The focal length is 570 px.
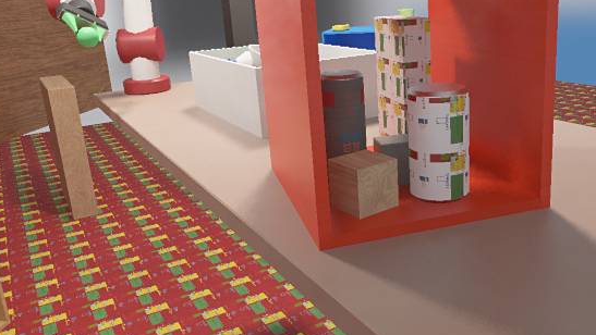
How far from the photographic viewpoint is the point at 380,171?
0.584m

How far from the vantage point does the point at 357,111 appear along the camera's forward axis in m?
0.651

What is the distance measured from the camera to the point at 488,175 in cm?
67.1

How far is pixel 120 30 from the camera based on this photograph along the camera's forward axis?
149.4 centimetres

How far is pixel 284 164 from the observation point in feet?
2.272

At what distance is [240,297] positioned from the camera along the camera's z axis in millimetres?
2212

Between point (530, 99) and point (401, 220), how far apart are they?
0.190 meters

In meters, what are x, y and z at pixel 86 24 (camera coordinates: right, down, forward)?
(-0.433, -0.298, 1.234)

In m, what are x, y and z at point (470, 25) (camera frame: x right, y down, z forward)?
(0.214, -0.177, 0.685)

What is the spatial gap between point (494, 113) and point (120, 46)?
108.9 cm

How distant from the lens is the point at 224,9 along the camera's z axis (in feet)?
8.242

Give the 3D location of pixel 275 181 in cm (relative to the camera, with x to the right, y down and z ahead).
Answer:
(-2.9, 1.8, 76.4)

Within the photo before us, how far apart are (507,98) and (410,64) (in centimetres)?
12.5

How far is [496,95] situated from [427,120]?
0.129 m

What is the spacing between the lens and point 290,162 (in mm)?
651

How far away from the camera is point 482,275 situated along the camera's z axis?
1.559ft
